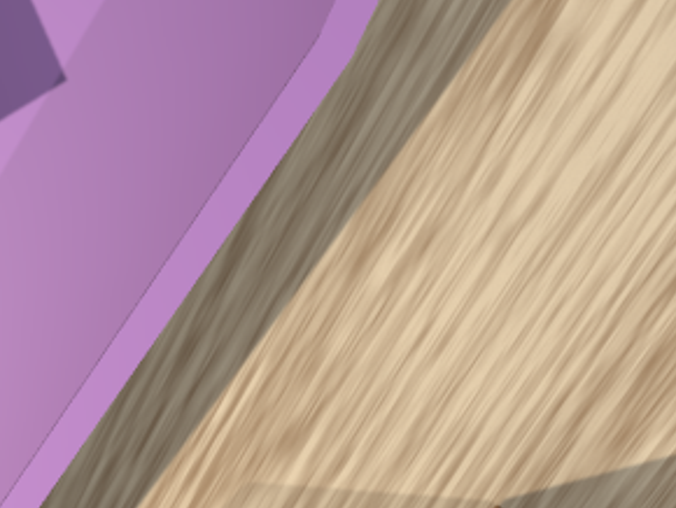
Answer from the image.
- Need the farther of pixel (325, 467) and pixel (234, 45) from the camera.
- Pixel (325, 467).
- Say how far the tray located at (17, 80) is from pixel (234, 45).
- 4.9 centimetres.
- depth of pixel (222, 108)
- 24.0 centimetres.
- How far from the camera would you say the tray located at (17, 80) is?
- 24.3 centimetres.
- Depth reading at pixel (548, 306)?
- 25.5 centimetres.
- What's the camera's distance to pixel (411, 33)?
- 23.1 centimetres.
